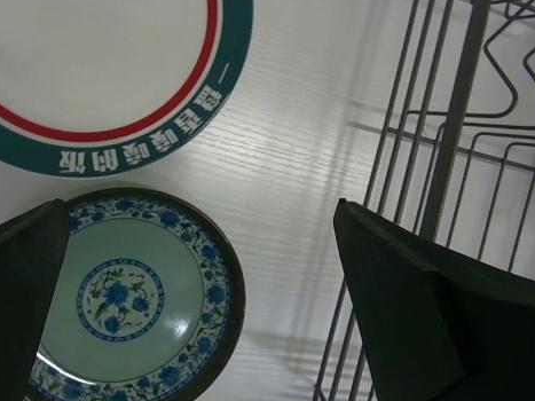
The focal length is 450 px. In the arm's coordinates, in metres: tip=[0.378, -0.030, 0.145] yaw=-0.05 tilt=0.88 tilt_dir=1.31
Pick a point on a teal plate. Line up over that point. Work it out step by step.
Teal plate: at (142, 330)
Going straight down, the gripper lands at: (154, 180)
Gap right in the picture ≈ -0.008 m
Gap up in the picture ≈ -0.097 m
Picture right, in the arm's axes = (cos(yaw), sin(yaw)) = (cos(-0.05), sin(-0.05)) = (0.999, -0.050)
Picture up, in the arm's axes = (-sin(yaw), cos(yaw)) = (0.050, 0.999)
Move = gap right × picture right + gap up × picture up = -0.008 × (0.999, -0.050) + (-0.097) × (0.050, 0.999) = (-0.013, -0.097) m
Goal = tip + move = (0.378, -0.030) + (-0.013, -0.097) = (0.365, -0.127) m
Length of the move = √((-0.013)² + (-0.097)²) = 0.098 m
Lined up to begin with (within 0.02 m)? 0.098 ≥ 0.02, so no
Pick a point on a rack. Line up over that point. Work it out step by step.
Rack: at (448, 133)
Going straight down, the gripper lands at: (154, 180)
Gap right in the picture ≈ 0.142 m
Gap up in the picture ≈ 0.026 m
Picture right, in the arm's axes = (cos(yaw), sin(yaw)) = (cos(-0.05), sin(-0.05)) = (0.999, -0.050)
Picture up, in the arm's axes = (-sin(yaw), cos(yaw)) = (0.050, 0.999)
Move = gap right × picture right + gap up × picture up = 0.142 × (0.999, -0.050) + 0.026 × (0.050, 0.999) = (0.143, 0.019) m
Goal = tip + move = (0.378, -0.030) + (0.143, 0.019) = (0.521, -0.011) m
Length of the move = √(0.143² + 0.019²) = 0.144 m
Lined up to begin with (within 0.02 m)? 0.144 ≥ 0.02, so no
